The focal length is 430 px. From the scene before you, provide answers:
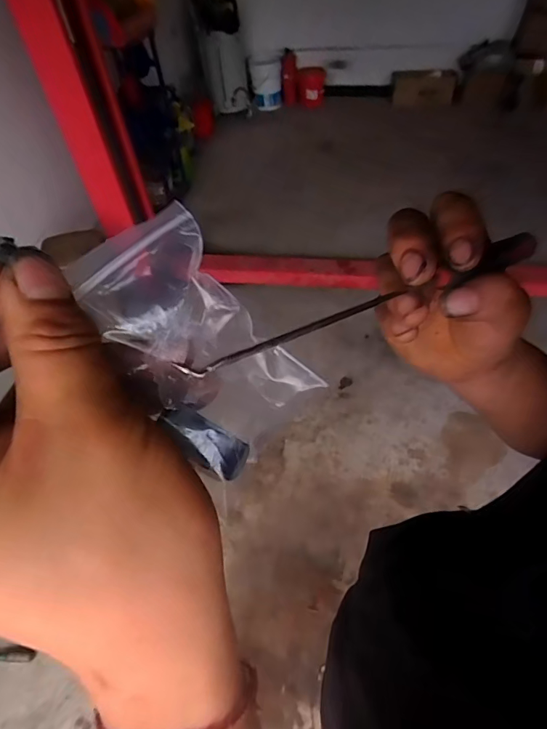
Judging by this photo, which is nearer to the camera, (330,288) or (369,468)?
(369,468)

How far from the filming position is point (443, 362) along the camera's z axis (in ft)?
0.936

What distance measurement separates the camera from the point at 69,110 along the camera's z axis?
197.4 centimetres

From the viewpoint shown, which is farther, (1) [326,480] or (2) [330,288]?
(2) [330,288]

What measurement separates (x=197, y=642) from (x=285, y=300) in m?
2.267

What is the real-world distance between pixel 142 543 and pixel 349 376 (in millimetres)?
1859

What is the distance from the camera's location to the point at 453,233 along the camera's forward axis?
0.710ft

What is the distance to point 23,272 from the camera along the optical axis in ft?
0.423

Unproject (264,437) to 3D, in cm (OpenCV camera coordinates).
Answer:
(-3.3, 28.9, 167.3)

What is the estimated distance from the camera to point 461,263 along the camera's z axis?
210 mm

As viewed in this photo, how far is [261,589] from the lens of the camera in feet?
4.381

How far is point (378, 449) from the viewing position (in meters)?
1.697

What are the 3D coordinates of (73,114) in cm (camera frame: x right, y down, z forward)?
(-90.5, -112.9, 198.9)

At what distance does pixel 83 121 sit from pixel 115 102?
0.989 feet

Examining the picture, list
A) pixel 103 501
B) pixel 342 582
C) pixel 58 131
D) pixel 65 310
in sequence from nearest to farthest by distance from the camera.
pixel 103 501 < pixel 65 310 < pixel 342 582 < pixel 58 131

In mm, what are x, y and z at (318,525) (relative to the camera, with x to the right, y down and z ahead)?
(156, 556, 1452)

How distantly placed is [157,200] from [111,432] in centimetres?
285.7

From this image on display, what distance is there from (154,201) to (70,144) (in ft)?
2.151

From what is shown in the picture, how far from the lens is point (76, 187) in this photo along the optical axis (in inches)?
85.91

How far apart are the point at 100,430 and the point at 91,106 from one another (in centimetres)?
233.8

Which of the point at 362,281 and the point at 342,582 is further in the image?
the point at 362,281

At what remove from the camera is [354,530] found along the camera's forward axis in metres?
1.449

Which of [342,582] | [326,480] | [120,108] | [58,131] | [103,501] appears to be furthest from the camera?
[120,108]
